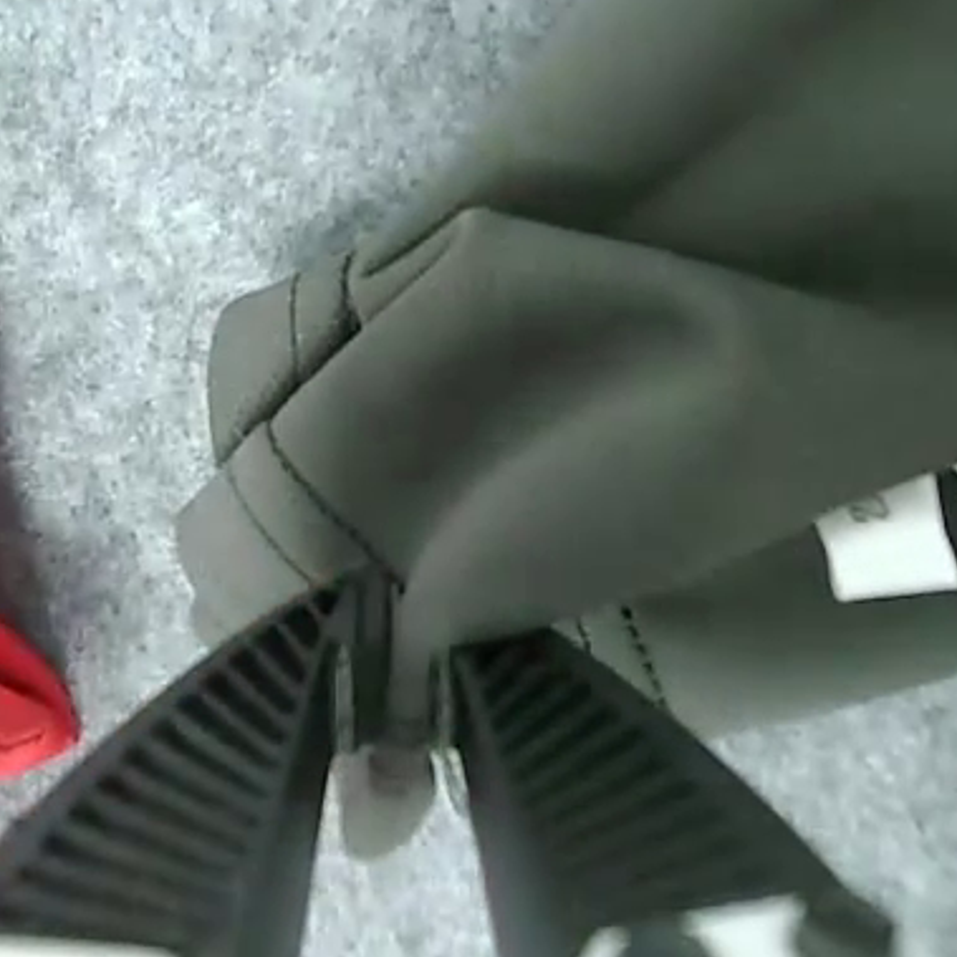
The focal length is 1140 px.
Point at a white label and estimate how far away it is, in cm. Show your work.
Position in the image: (890, 541)
Endpoints: (826, 561), (944, 532)
Size in the image = √((944 - 826)² + (561 - 532)²) = 122 px
Real size ≈ 1.4 cm
Depth = focal length × real size / size in the image = 1140 × 1.4 / 122 = 13.1 cm
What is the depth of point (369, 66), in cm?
16.2
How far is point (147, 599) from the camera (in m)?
0.180
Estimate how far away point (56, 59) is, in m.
0.171
